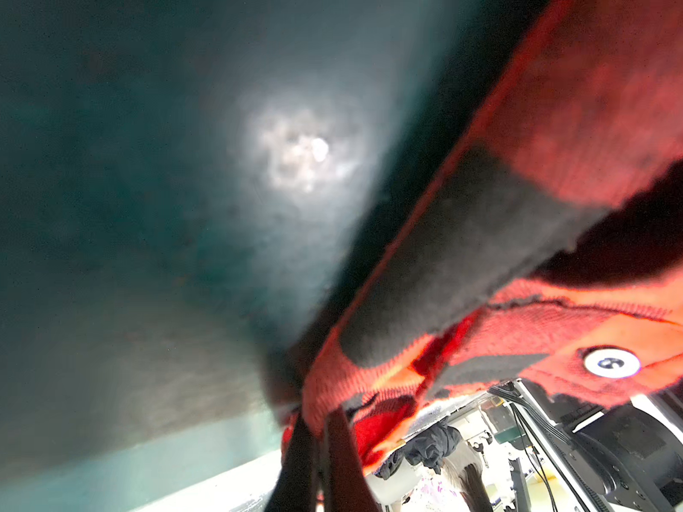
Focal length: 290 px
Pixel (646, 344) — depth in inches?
3.4 inches.
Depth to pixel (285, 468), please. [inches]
2.6 inches.
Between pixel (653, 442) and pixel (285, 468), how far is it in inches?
17.2 inches.
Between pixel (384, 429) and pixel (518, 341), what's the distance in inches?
2.1 inches.
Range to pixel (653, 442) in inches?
12.7 inches.
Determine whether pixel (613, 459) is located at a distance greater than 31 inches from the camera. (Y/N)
N.
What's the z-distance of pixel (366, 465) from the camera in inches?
4.3 inches.
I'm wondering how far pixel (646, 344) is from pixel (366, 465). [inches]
3.7 inches.
